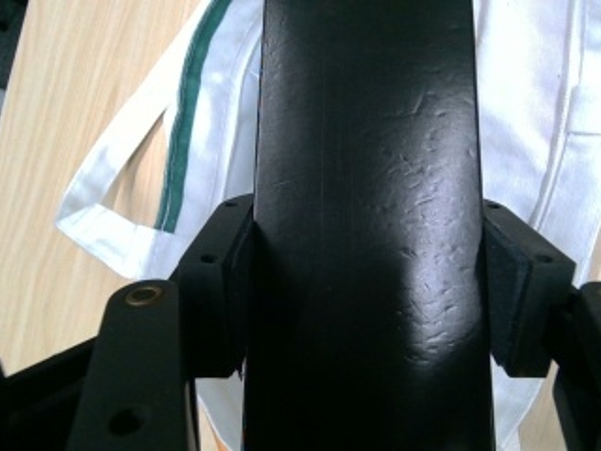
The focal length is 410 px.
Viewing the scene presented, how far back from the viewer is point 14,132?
1.208 ft

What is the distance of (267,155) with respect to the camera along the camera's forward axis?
9.6 cm

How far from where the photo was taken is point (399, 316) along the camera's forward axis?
0.284ft

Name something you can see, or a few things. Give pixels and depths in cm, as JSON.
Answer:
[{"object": "box", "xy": [367, 170], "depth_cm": 9.3}, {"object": "bag", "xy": [543, 104], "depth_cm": 20.6}]

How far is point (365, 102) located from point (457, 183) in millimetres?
28

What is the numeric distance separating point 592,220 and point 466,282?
147 millimetres

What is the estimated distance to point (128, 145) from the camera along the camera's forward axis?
0.312 m

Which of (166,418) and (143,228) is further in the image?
(143,228)

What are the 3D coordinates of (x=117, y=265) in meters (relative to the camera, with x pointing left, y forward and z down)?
(0.079, 0.183, 0.018)

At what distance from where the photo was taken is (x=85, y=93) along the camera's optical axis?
0.344m

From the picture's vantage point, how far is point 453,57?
94 mm

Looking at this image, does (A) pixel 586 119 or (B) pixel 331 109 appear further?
(A) pixel 586 119

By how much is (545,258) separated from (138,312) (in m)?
0.074

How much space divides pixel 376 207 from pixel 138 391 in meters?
0.059

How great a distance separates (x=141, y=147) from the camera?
0.321 metres

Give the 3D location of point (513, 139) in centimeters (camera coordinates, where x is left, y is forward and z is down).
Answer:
(-11.6, 21.3, -4.7)

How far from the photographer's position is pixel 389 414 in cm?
8.3

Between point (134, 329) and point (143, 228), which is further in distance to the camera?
point (143, 228)
